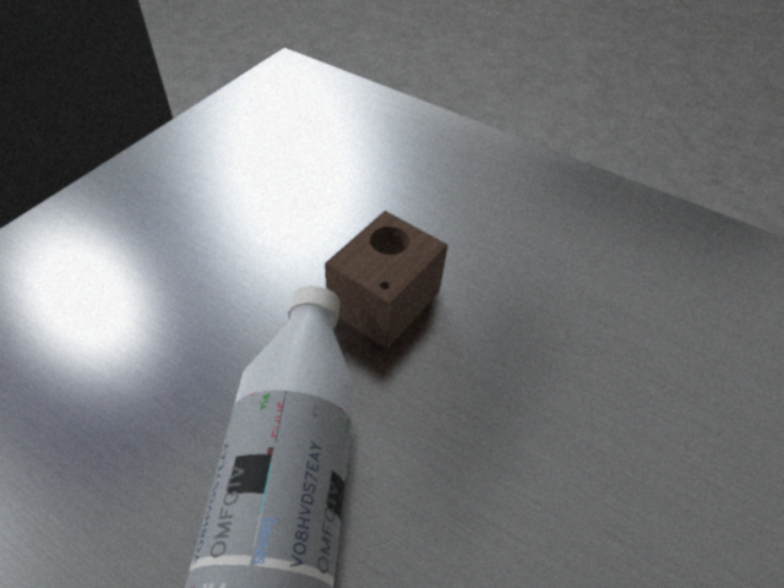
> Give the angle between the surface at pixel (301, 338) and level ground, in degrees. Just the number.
25
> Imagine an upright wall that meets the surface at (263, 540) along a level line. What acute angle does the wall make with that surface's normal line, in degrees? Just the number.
5
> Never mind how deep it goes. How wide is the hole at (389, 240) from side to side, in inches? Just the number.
1.0
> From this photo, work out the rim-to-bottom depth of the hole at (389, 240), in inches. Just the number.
0.6
